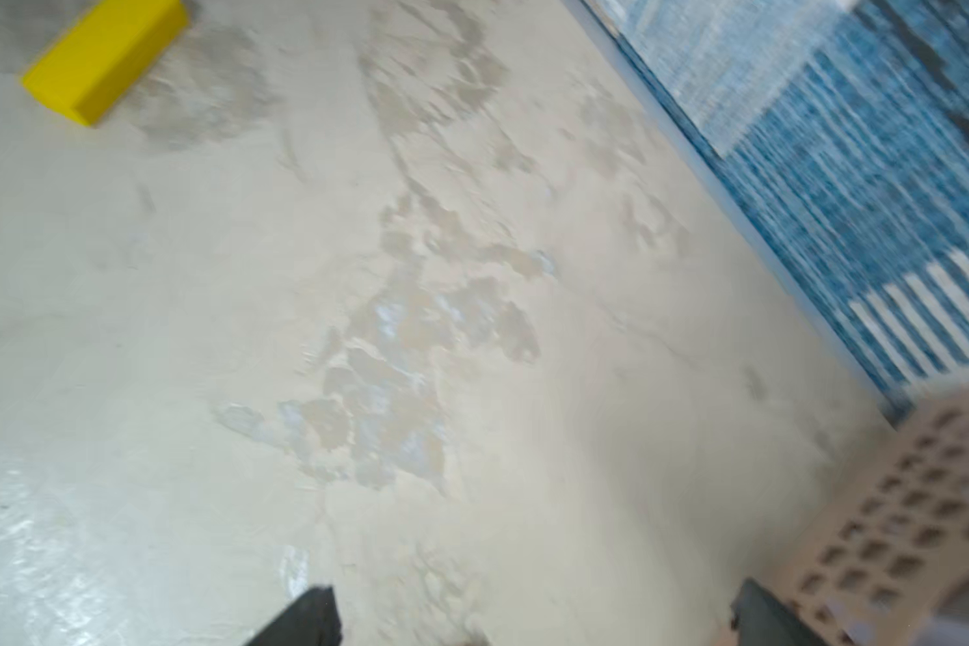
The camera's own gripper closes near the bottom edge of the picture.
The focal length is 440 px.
(1) how far is the yellow block near [99, 57] in front of gripper along the direction its pointing
Answer in centimeters. Just the number.
Solution: 22.9
(2) The yellow block near [99, 57], left or right of the fingertips, and how much in centimeters?
Solution: 25.0 left
